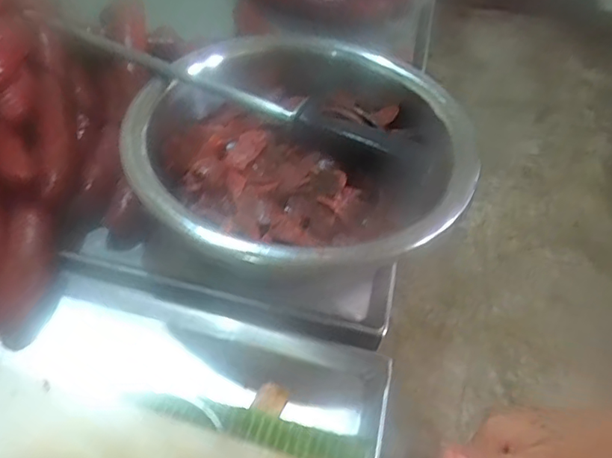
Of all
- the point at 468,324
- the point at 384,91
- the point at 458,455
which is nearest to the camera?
the point at 458,455

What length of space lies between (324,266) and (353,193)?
0.291 feet

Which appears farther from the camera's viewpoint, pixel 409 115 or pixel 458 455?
pixel 409 115

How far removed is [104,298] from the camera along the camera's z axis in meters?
0.471

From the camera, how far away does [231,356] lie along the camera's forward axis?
461 mm

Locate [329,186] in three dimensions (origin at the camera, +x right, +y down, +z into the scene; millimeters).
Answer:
(18, -34, 446)

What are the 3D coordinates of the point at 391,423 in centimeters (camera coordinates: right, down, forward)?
(19.4, 44.1, 128.0)

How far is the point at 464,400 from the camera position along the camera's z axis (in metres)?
1.421

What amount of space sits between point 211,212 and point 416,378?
3.706 ft

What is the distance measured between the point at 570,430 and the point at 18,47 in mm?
549

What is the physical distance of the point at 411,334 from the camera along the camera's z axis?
59.80 inches

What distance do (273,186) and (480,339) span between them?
1.286m

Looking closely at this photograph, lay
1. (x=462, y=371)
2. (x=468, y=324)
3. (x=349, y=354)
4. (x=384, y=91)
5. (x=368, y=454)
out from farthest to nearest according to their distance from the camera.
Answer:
(x=468, y=324), (x=462, y=371), (x=384, y=91), (x=349, y=354), (x=368, y=454)

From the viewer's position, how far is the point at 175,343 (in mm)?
468

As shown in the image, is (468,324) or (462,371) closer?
(462,371)

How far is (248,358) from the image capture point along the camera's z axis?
1.507ft

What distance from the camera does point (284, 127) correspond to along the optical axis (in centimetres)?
46.6

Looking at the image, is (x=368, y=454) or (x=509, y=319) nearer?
(x=368, y=454)

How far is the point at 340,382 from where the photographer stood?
17.84 inches

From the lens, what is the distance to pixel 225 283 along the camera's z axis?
0.474 meters

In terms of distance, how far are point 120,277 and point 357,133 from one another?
23.4 cm

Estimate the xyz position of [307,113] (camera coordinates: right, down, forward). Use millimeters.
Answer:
(1, -96, 462)

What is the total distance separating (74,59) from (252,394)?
0.428 m
